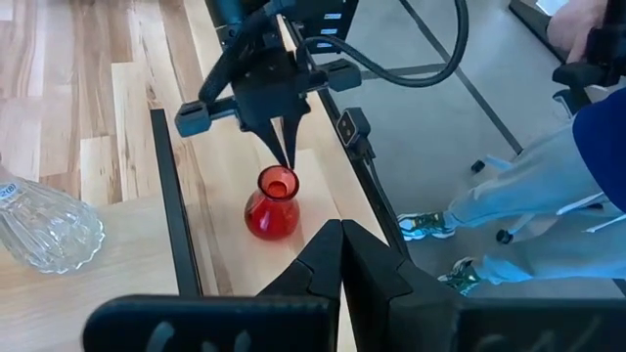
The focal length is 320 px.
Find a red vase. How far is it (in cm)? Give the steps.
Location: (272, 208)
Endpoints: (246, 203), (297, 203)
Size in pixels = 297 - 246 = 51 px
Physical size ~ 6.1 cm
Depth = focal length * physical size / size in pixels = 320 * 6.1 / 51 = 38.3 cm
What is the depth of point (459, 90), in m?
2.061
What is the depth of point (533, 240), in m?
1.011
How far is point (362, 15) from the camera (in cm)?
228.3
